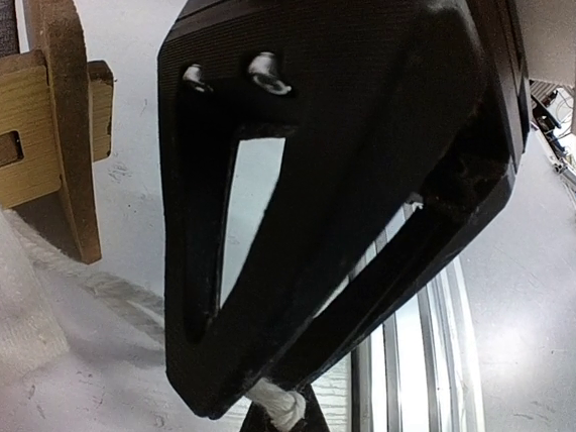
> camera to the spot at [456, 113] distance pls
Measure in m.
About 0.043 m.
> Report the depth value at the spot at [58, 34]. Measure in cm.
About 6.2 cm.
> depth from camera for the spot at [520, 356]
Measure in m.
About 0.210 m.
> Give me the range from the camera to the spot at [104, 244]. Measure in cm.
About 15.1 cm.
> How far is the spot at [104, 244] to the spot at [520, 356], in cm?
About 29.0 cm.
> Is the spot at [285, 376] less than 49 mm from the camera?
No.
